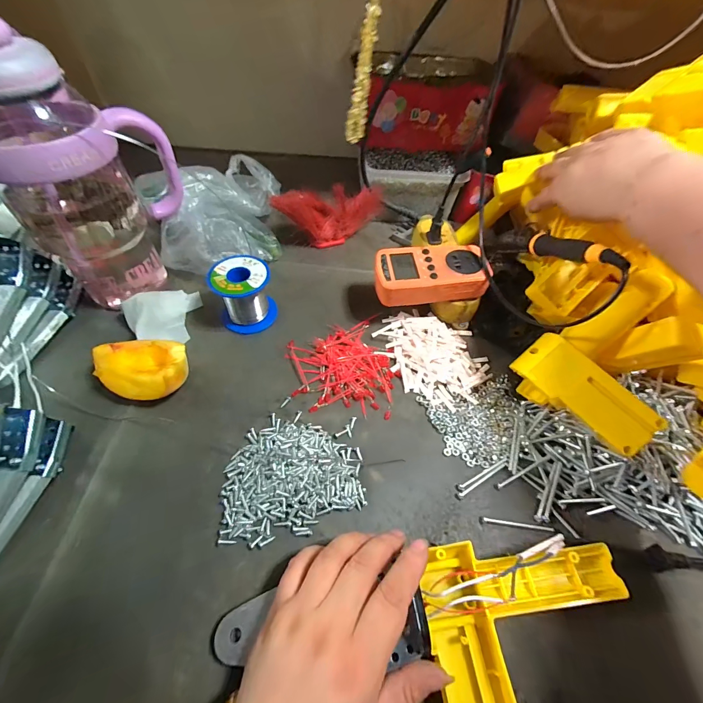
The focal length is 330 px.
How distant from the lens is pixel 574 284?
0.35m

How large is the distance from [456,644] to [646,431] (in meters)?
0.22

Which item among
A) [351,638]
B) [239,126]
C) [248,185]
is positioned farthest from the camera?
[239,126]

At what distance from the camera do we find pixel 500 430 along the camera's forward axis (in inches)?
13.01

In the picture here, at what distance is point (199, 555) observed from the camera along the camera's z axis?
0.843ft

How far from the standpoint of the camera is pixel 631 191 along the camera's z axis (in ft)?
0.86

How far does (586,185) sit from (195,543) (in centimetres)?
45.4

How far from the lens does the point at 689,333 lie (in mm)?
266

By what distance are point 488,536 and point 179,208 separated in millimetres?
473

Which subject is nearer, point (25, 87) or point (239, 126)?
point (25, 87)

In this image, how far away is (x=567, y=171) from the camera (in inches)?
12.93

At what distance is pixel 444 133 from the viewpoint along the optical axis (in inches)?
20.04

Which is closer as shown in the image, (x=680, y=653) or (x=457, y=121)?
(x=680, y=653)

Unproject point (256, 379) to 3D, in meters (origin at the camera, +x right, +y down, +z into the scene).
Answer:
(-0.103, 0.030, 0.357)

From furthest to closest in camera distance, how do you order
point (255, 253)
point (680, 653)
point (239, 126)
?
1. point (239, 126)
2. point (255, 253)
3. point (680, 653)

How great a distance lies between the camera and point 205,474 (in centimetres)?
28.9

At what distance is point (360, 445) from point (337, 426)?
3.0 centimetres

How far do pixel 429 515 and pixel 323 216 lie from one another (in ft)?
1.34

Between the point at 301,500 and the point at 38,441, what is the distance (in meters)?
0.21

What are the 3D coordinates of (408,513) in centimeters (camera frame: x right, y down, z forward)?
(5.0, 14.1, 28.6)

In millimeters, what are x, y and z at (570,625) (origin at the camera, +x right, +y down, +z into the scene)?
(165, 206, 247)

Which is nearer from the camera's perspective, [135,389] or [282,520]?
[282,520]

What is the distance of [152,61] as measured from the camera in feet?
1.69
